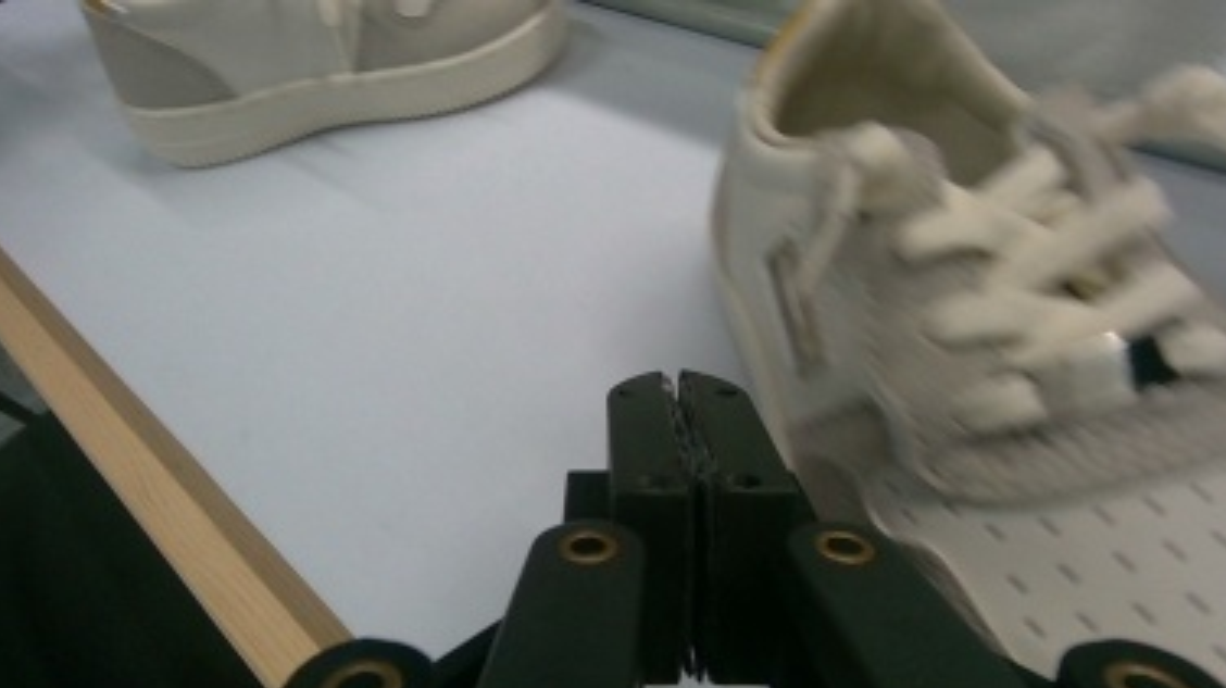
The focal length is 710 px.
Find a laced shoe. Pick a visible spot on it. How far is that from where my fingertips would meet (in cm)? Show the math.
Where the fingertips would meet: pixel (667, 432), depth: about 11.2 cm
Laced shoe: pixel (239, 73), depth: about 23.6 cm
Ahead = object depth - fingertip depth = 23.6 - 11.2 = 12.4 cm
Right of the fingertips: about -13.3 cm
Down from the fingertips: about -11.3 cm
Straight-line distance = sqrt(ahead^2 + right^2 + down^2) = sqrt(12.4^2 + (-13.3)^2 + (-11.3)^2) = 21.4 cm
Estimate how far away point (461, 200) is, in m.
0.228
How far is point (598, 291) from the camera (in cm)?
19.4
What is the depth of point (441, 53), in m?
0.248
